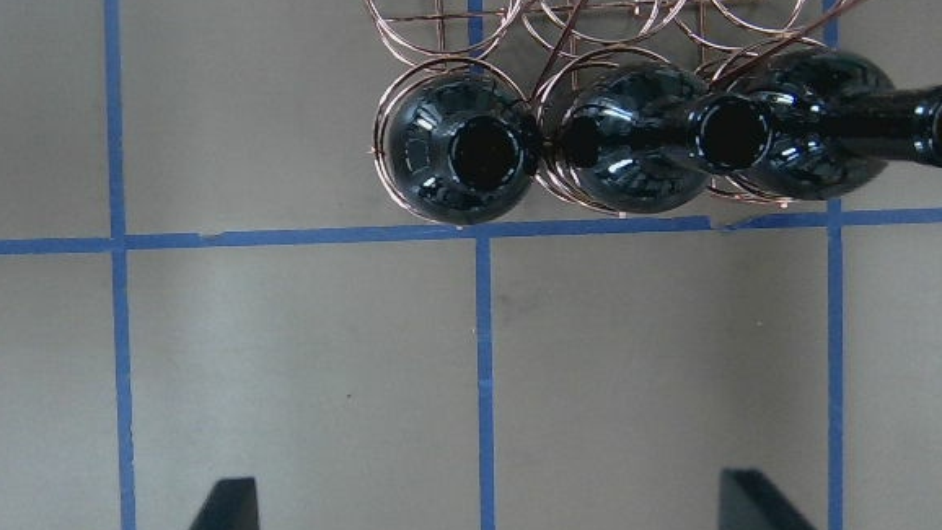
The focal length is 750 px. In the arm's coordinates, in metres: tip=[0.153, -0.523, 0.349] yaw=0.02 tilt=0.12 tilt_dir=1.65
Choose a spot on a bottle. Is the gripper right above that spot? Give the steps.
Bottle: pixel (841, 121)
Where the gripper would land: (451, 312)
Gap right in the picture ~ 0.156 m
Gap up in the picture ~ 0.098 m
Picture right, in the arm's axes = (cos(yaw), sin(yaw)) = (cos(0.02), sin(0.02)) = (1.000, 0.020)
Picture up, in the arm's axes = (-sin(yaw), cos(yaw)) = (-0.020, 1.000)
Move = gap right * picture right + gap up * picture up = 0.156 * (1.000, 0.020) + 0.098 * (-0.020, 1.000) = (0.154, 0.101) m
New position = tip + move = (0.153, -0.523) + (0.154, 0.101) = (0.307, -0.422) m
Length of the move = sqrt(0.154**2 + 0.101**2) = 0.184 m
Lined up (within 0.02 m)? 0.184 >= 0.02, so no
